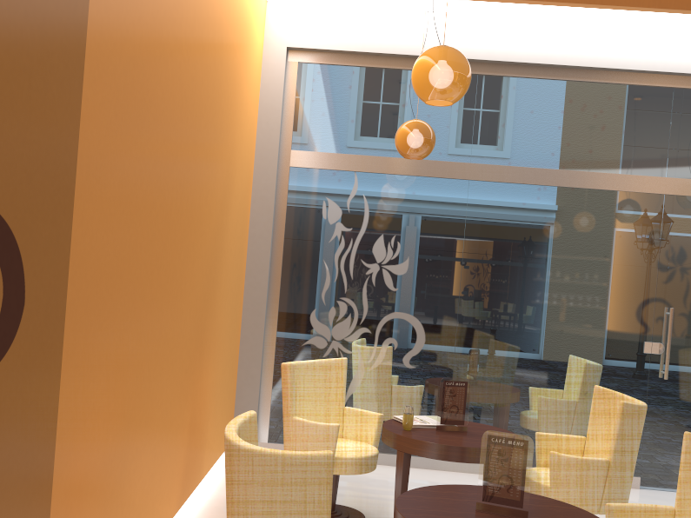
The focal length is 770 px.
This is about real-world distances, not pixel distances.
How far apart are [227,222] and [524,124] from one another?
2.77 m

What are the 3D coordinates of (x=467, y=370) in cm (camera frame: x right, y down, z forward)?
(104, 96, 660)

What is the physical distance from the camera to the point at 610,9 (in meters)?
6.28

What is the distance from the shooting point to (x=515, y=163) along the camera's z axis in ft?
21.8

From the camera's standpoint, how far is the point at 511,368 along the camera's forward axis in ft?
21.6

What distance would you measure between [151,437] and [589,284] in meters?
4.18

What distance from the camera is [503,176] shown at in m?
6.63

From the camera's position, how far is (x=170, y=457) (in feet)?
14.0

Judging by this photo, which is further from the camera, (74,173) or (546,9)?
(546,9)

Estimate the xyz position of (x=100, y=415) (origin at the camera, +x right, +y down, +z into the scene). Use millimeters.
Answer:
(-967, 615, 2991)

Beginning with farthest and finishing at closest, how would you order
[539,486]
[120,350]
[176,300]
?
1. [539,486]
2. [176,300]
3. [120,350]

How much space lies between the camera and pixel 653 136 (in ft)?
21.7

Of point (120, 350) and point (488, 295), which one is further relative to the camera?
point (488, 295)

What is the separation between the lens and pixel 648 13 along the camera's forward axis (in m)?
6.30

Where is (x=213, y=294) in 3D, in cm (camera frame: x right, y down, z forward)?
(-89, 24, 518)

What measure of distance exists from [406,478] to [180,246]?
1910mm

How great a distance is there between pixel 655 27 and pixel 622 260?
1.95 metres

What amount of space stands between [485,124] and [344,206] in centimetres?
138

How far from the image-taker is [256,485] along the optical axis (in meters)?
2.61

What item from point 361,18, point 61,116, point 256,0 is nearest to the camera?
point 61,116

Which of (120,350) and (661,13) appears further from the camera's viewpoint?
(661,13)

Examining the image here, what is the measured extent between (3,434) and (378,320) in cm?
465

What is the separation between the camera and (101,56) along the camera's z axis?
8.94 feet
